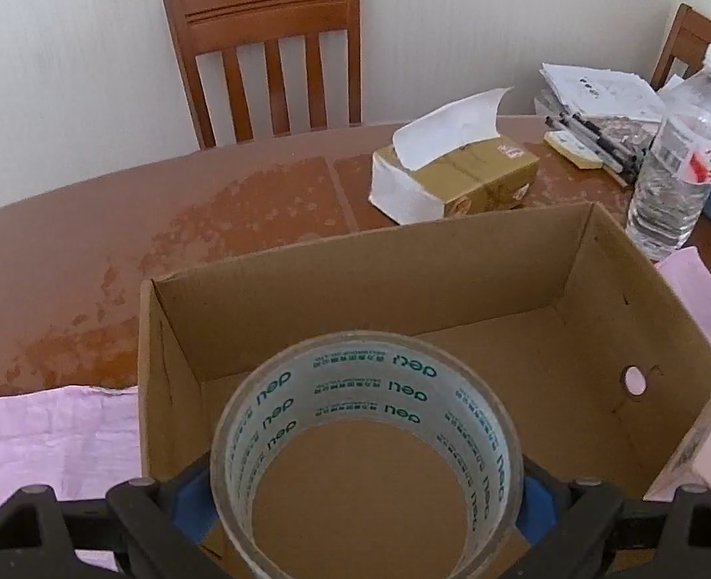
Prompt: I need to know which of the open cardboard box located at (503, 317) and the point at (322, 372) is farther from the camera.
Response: the open cardboard box located at (503, 317)

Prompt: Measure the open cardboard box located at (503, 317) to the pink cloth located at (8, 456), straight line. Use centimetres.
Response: 40cm

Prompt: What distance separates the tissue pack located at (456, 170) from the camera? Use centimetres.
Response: 41cm

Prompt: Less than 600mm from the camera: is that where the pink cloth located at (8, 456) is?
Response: yes

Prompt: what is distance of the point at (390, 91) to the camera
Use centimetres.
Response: 110cm

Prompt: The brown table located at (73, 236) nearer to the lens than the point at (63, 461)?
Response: no

